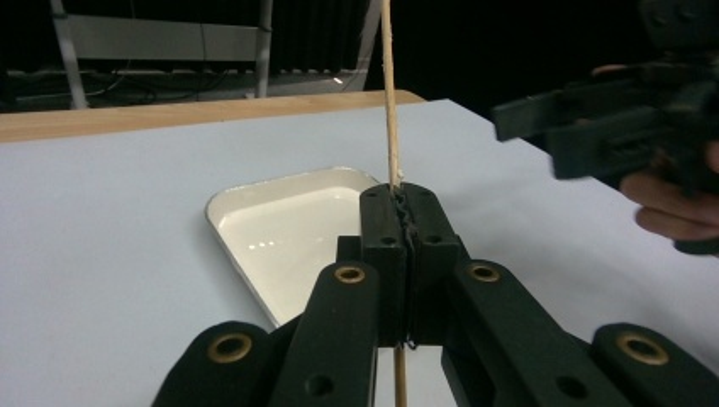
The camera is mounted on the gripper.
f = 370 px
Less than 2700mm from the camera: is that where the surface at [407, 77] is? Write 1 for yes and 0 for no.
1

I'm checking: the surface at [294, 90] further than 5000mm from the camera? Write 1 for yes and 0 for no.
0

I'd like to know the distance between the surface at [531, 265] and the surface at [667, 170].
134mm

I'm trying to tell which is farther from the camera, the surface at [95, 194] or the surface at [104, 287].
the surface at [95, 194]

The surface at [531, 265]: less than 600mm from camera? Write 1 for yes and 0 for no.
1

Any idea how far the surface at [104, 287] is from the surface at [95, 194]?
94mm

